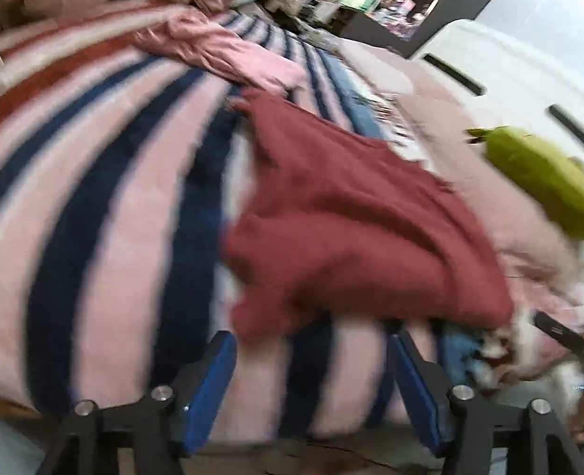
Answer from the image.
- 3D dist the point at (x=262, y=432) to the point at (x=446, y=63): 1555 mm
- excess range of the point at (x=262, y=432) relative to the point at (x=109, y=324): 23 mm
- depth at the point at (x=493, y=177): 453 mm
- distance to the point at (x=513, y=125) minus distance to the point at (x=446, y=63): -345 mm
